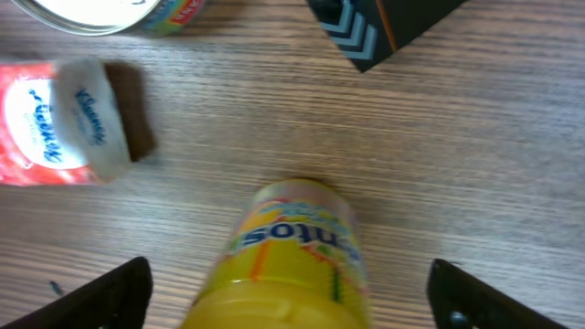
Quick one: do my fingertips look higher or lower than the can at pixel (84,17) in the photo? lower
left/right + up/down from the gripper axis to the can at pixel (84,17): 0.070 m to the left, 0.075 m up
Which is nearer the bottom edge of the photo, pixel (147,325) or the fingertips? pixel (147,325)
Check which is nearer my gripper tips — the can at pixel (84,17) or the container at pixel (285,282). container
